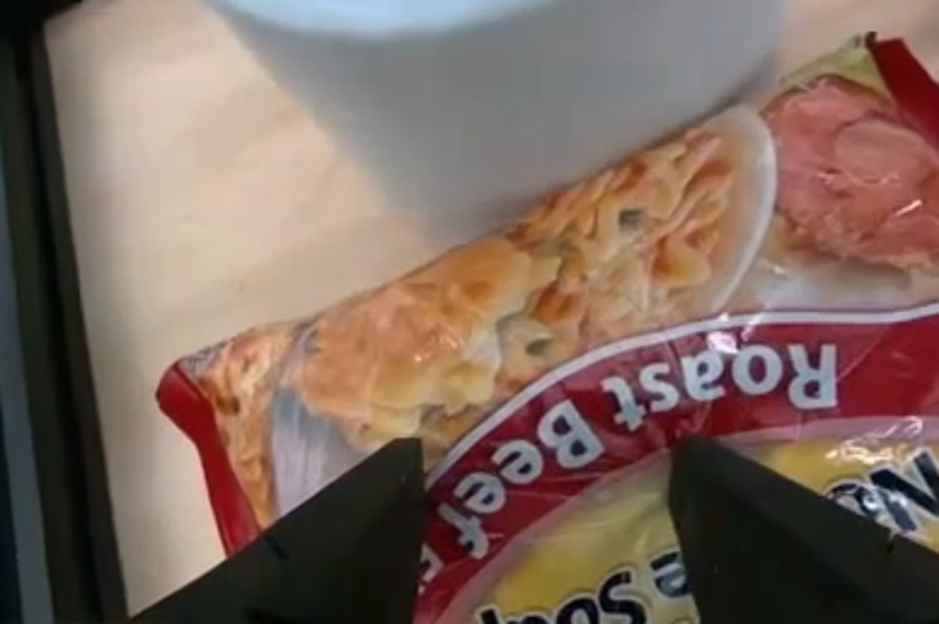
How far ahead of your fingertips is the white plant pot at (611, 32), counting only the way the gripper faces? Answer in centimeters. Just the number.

1.0

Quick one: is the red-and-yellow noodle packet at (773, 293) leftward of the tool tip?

No

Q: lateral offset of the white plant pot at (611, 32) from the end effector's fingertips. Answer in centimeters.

0.7 to the right

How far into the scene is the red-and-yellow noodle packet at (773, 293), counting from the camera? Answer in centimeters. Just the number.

10.3

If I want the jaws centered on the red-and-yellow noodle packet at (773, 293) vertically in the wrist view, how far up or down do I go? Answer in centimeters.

2.6 up

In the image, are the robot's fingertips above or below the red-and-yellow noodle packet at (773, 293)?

Below

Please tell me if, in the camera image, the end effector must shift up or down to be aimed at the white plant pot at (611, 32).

up

